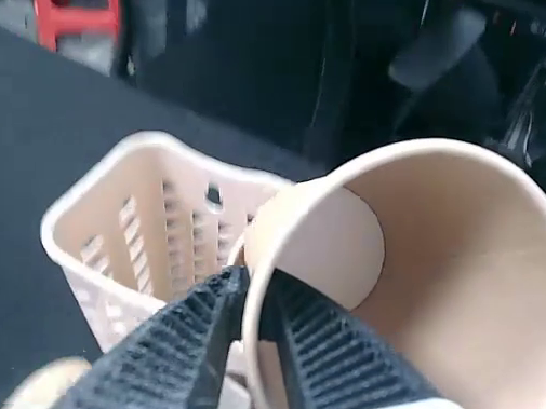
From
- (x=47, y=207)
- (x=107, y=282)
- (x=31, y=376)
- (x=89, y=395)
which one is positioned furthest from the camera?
(x=47, y=207)

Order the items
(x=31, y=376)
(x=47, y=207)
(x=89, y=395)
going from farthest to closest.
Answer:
(x=47, y=207) → (x=31, y=376) → (x=89, y=395)

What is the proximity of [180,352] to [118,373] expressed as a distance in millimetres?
11

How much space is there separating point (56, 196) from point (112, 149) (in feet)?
0.199

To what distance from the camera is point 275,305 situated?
0.111 metres

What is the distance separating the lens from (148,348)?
0.310 feet

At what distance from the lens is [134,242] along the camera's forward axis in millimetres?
238

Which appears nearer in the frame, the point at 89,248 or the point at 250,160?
the point at 89,248

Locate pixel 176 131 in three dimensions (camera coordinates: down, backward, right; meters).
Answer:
(-0.065, -0.432, -0.085)

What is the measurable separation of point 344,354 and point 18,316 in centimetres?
29.6

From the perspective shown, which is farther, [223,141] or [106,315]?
[223,141]

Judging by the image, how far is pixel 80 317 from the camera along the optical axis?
1.073 feet

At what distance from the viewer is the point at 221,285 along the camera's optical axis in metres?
0.116

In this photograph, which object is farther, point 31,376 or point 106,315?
point 31,376

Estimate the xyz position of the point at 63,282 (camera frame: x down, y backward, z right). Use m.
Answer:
(0.053, -0.342, -0.143)

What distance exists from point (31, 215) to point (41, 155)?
0.059 meters

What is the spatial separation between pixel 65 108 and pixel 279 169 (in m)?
0.198

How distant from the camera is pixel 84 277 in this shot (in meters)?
0.176

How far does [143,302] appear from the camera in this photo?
0.172 m

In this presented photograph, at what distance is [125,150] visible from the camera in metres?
0.210

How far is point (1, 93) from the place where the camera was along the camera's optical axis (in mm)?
442

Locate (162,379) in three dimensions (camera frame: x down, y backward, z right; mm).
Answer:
(31, -88, -19)

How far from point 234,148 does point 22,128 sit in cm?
17.9
